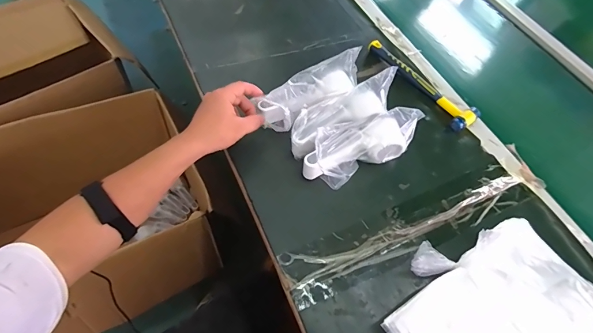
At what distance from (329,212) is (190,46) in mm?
412

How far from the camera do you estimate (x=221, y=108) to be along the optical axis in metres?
0.477

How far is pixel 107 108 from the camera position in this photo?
98.2 cm

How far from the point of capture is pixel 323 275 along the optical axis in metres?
0.453

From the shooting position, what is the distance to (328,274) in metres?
0.455

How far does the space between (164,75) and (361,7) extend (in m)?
0.943

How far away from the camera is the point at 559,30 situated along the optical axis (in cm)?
153.6

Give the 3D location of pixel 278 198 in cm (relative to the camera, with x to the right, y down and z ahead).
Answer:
(-2.8, 5.0, 54.9)

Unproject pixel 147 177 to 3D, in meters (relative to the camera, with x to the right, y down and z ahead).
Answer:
(-0.188, 0.013, 0.443)

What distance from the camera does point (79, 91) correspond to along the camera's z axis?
3.360 feet

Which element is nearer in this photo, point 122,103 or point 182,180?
point 122,103

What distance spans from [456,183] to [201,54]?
0.499 m

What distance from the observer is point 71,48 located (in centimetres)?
120.3

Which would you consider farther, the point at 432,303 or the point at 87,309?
the point at 87,309

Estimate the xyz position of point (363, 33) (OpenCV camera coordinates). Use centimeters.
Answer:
(13.9, -27.8, 73.3)

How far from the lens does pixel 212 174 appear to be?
1145 mm

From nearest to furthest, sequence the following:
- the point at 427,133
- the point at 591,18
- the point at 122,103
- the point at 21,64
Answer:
the point at 427,133 → the point at 122,103 → the point at 21,64 → the point at 591,18

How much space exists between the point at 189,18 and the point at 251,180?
1.203 feet

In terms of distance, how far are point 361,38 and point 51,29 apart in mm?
1086

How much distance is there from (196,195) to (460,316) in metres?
0.992

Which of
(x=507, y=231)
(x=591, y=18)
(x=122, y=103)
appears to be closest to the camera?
(x=507, y=231)

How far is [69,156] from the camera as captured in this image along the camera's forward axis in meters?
0.994
